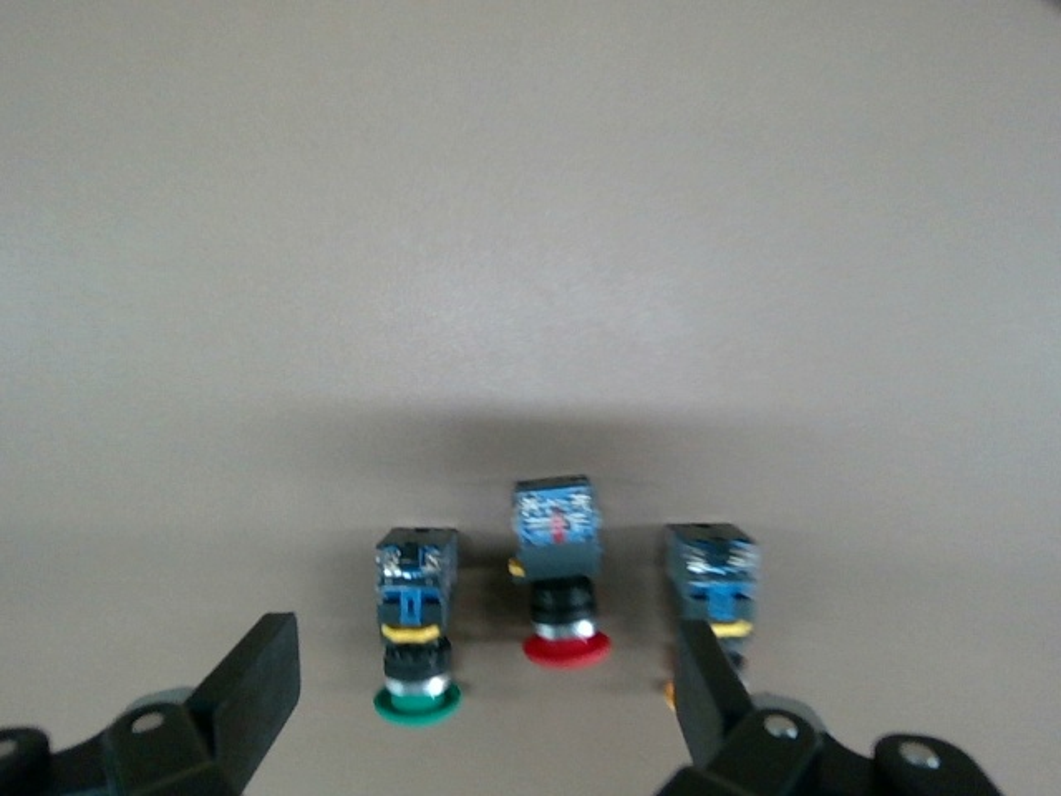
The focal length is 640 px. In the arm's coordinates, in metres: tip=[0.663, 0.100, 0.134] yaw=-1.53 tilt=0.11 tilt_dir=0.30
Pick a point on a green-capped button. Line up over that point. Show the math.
Green-capped button: at (415, 626)
Spot straight below the gripper: (513, 540)
Gap right in the image ≈ -0.040 m
Gap up in the image ≈ -0.034 m
Image right, in the arm's axes = (cos(yaw), sin(yaw)) = (cos(-1.53), sin(-1.53)) = (0.041, -0.999)
Image up, in the arm's axes = (-sin(yaw), cos(yaw)) = (0.999, 0.041)
Move = gap right × image right + gap up × image up = -0.040 × (0.041, -0.999) + (-0.034) × (0.999, 0.041) = (-0.036, 0.039) m
Goal = tip + move = (0.663, 0.100) + (-0.036, 0.039) = (0.627, 0.139) m
Distance to move = √((-0.036)² + 0.039²) = 0.053 m
Lined up before the move (within 0.02 m)? 0.053 ≥ 0.02, so no
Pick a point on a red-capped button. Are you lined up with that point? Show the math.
Red-capped button: at (559, 581)
Spot straight below the gripper: (513, 540)
Gap right in the image ≈ 0.019 m
Gap up in the image ≈ -0.019 m
Image right, in the arm's axes = (cos(yaw), sin(yaw)) = (cos(-1.53), sin(-1.53)) = (0.041, -0.999)
Image up, in the arm's axes = (-sin(yaw), cos(yaw)) = (0.999, 0.041)
Move = gap right × image right + gap up × image up = 0.019 × (0.041, -0.999) + (-0.019) × (0.999, 0.041) = (-0.018, -0.020) m
Goal = tip + move = (0.663, 0.100) + (-0.018, -0.020) = (0.645, 0.080) m
Distance to move = √((-0.018)² + (-0.020)²) = 0.027 m
Lined up (within 0.02 m)? 0.027 ≥ 0.02, so no
